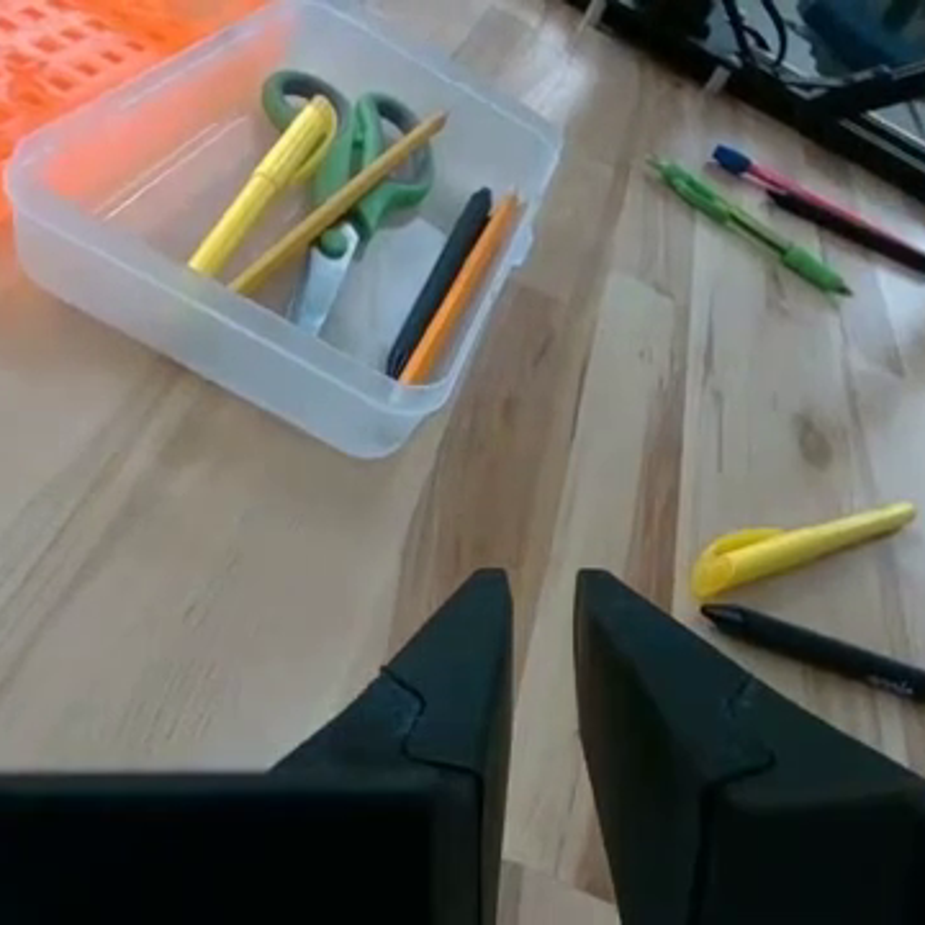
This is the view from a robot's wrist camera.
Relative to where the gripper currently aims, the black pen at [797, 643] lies 9 cm right and 9 cm down.
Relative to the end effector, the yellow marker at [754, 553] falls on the right.
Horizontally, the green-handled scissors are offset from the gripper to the left.
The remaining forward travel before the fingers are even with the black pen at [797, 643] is 14 cm.
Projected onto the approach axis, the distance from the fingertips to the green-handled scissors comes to 28 cm.
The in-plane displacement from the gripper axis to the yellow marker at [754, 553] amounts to 8 cm right and 7 cm down.
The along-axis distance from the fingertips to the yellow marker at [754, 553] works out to 16 cm.
